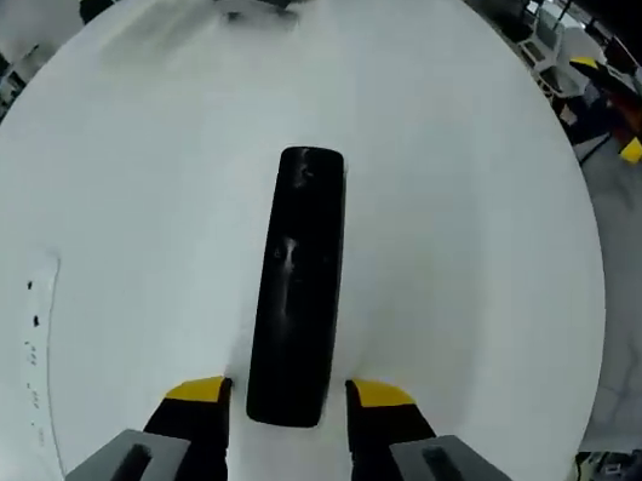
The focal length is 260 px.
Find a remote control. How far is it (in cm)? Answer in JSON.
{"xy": [298, 282], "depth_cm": 12.1}
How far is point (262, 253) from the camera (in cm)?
15.0
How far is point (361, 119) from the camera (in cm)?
17.5
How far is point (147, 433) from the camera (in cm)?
5.6
